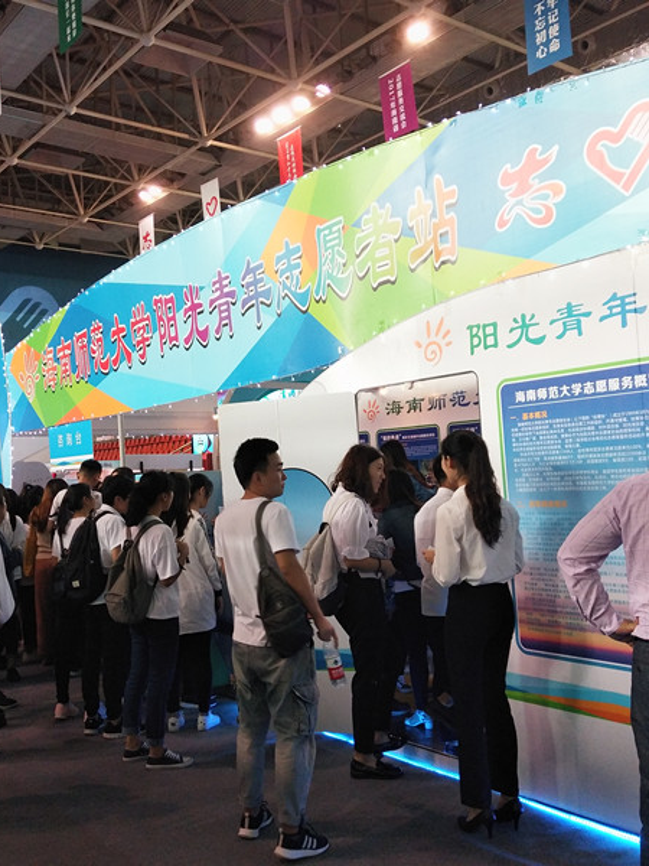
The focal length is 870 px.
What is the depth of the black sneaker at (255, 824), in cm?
382.0
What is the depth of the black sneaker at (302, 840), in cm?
354.0
